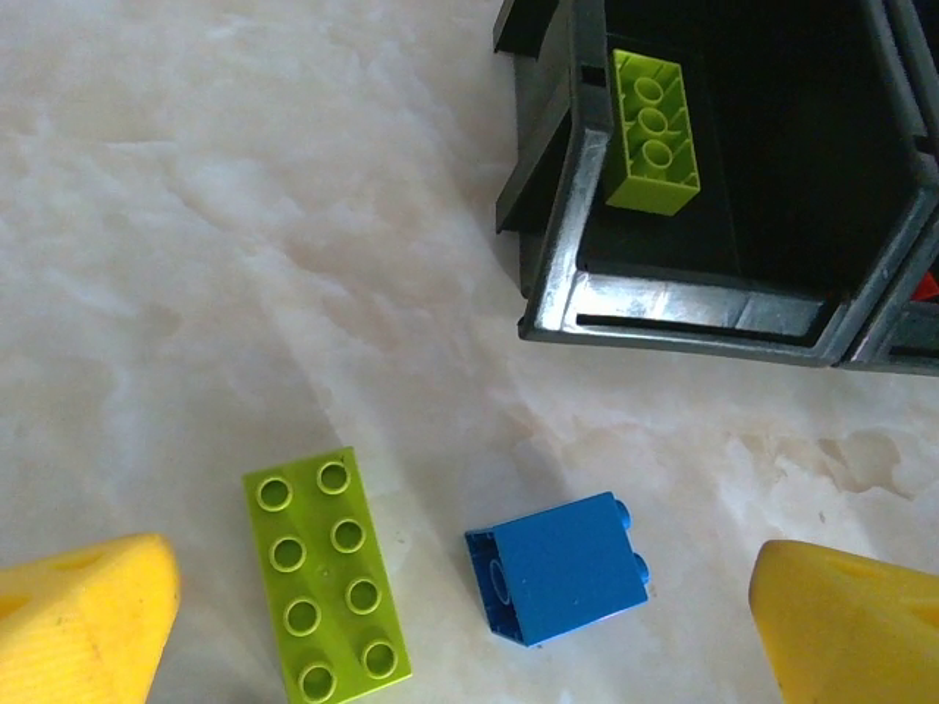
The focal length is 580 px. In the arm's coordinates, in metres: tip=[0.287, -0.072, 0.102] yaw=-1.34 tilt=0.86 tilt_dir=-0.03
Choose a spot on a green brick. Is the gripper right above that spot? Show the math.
Green brick: pixel (326, 572)
Spot straight below the gripper: (392, 571)
Offset right in the image ≈ -0.017 m
Offset up in the image ≈ 0.000 m
Image right, in the arm's axes = (cos(yaw), sin(yaw)) = (cos(-1.34), sin(-1.34)) = (0.229, -0.973)
Image up, in the arm's axes = (-sin(yaw), cos(yaw)) = (0.973, 0.229)
Move = offset right · image right + offset up · image up = -0.017 · (0.229, -0.973) + 0.000 · (0.973, 0.229) = (-0.004, 0.017) m
New position = tip + move = (0.287, -0.072) + (-0.004, 0.017) = (0.283, -0.055) m
Length of the move = √((-0.004)² + 0.017²) = 0.017 m
Lined up (within 0.02 m)? 0.017 < 0.02, so yes
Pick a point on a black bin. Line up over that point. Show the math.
Black bin: pixel (690, 301)
Spot straight below the gripper: (392, 571)
Offset right in the image ≈ 0.090 m
Offset up in the image ≈ 0.083 m
Image right, in the arm's axes = (cos(yaw), sin(yaw)) = (cos(-1.34), sin(-1.34)) = (0.229, -0.973)
Image up, in the arm's axes = (-sin(yaw), cos(yaw)) = (0.973, 0.229)
Move = offset right · image right + offset up · image up = 0.090 · (0.229, -0.973) + 0.083 · (0.973, 0.229) = (0.101, -0.069) m
New position = tip + move = (0.287, -0.072) + (0.101, -0.069) = (0.388, -0.141) m
Length of the move = √(0.101² + (-0.069)²) = 0.122 m
Lined up before the move (within 0.02 m)? 0.122 ≥ 0.02, so no
